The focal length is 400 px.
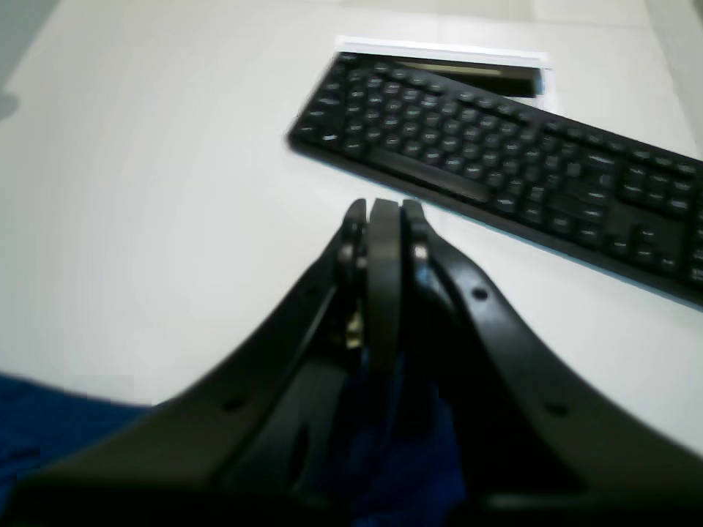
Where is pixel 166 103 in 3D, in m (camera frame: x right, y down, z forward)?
(-0.187, -0.164, 0.432)

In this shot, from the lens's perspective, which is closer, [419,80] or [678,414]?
[678,414]

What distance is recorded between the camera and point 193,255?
35.1 centimetres

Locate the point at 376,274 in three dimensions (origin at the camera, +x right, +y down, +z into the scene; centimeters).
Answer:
(0.6, 0.2, 9.2)

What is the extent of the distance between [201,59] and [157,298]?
0.28 meters

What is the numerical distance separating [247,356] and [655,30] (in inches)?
24.71

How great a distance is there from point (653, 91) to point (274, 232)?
0.44 metres

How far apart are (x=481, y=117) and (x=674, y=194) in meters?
0.19

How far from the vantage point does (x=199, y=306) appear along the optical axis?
13.05 inches

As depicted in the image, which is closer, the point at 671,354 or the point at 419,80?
the point at 671,354

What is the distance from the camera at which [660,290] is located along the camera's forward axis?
1.027 ft

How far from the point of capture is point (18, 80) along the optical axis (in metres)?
0.46

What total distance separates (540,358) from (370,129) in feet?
1.15

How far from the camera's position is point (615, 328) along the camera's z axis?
30.2 centimetres

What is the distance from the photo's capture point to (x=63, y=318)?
33.7cm

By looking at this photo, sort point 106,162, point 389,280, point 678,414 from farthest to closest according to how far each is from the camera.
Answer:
1. point 106,162
2. point 678,414
3. point 389,280

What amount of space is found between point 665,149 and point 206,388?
1.462 feet

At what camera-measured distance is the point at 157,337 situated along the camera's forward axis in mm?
323

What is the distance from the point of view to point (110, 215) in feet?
1.23

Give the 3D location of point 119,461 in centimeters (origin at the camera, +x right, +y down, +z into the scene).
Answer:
(-2.7, 2.3, 5.0)

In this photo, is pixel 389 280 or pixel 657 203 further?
pixel 657 203

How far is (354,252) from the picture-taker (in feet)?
0.32

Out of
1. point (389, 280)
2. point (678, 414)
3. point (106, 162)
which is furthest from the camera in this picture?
point (106, 162)
